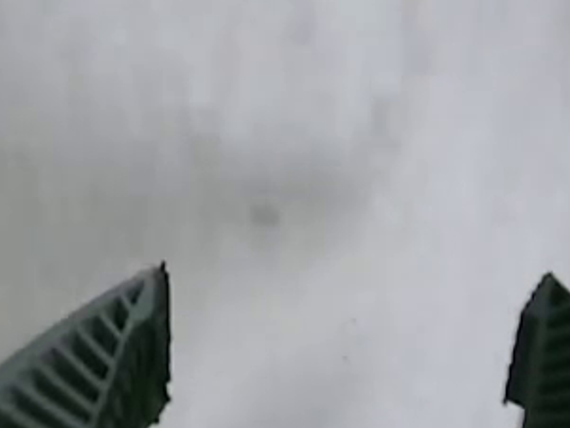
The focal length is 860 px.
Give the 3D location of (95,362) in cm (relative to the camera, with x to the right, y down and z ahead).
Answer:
(-2.3, 1.8, 10.6)

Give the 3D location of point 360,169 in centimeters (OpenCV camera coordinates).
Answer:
(1.3, -0.8, 15.2)

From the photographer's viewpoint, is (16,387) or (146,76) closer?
(16,387)

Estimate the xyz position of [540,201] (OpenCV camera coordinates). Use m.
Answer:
(0.043, -0.002, 0.151)

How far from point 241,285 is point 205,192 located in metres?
0.02

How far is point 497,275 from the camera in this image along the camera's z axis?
0.15 m

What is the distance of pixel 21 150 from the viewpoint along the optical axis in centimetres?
15.5

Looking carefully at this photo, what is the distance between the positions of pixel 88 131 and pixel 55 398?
2.63 inches

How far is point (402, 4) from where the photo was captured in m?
0.15

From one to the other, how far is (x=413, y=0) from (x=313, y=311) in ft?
0.19

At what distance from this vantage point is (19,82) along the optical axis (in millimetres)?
153

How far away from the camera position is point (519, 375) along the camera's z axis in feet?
0.36

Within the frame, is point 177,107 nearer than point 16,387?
No

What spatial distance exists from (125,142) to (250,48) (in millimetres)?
28

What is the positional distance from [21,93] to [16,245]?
0.03 m

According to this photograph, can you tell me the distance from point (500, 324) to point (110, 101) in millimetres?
78

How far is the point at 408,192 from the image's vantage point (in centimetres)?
15.2

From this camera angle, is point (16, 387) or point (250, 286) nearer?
point (16, 387)

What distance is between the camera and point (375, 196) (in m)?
0.15

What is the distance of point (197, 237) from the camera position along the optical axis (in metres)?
0.15

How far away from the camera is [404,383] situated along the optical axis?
15.7cm
